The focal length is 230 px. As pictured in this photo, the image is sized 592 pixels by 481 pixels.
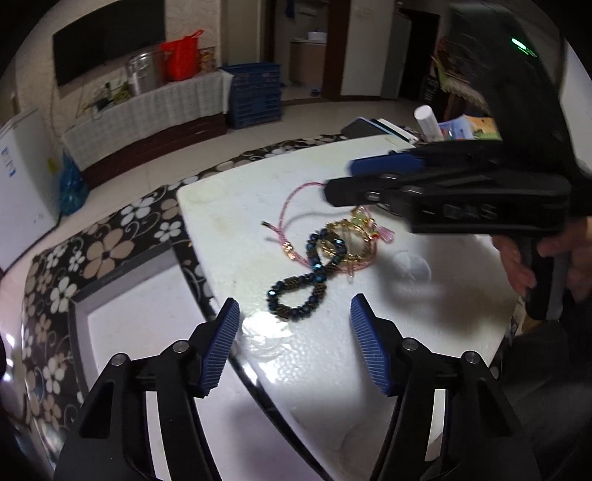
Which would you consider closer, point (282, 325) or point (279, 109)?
point (282, 325)

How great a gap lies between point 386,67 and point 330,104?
3.771ft

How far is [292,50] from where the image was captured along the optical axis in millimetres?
2357

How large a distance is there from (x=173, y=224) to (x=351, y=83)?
9.167 ft

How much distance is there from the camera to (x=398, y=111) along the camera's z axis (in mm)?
2414

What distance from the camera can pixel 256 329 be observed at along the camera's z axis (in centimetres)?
12.3

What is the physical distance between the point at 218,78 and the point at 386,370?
63.74 inches

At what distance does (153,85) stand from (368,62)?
239.9 cm

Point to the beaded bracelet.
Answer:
(303, 285)

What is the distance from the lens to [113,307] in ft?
0.680

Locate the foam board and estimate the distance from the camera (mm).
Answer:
(333, 370), 110 mm

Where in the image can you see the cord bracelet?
[288,249]

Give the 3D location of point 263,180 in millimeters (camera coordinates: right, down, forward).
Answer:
(-32, -63, 215)

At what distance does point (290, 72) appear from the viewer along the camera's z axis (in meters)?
2.638

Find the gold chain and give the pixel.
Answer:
(348,237)

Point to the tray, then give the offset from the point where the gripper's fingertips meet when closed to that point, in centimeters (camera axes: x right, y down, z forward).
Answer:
[148,315], offset (-16.6, 4.4, 7.9)

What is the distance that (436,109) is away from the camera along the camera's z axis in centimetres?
204.8

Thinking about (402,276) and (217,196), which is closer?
(402,276)

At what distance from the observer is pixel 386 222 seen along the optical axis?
0.603ft

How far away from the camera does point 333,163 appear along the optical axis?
0.791 ft

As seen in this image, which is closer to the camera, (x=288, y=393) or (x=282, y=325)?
(x=288, y=393)

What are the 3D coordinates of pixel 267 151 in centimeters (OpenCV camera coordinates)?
(-6.1, -19.7, 44.9)
